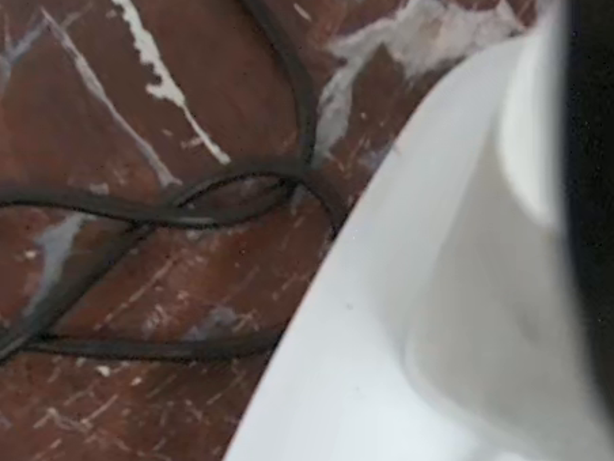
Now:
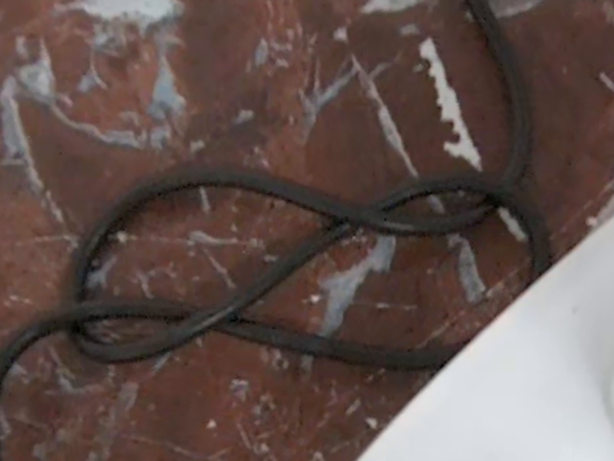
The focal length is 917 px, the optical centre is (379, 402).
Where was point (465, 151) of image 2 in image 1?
[168, 92]
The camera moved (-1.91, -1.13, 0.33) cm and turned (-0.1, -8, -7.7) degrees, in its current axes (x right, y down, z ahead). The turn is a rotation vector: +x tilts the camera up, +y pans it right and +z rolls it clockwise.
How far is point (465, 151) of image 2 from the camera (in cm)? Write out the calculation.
Same point in image 1: (168, 92)
Lens distortion: small, but non-square pixels can throw off triangulation
Depth: about 13.7 cm
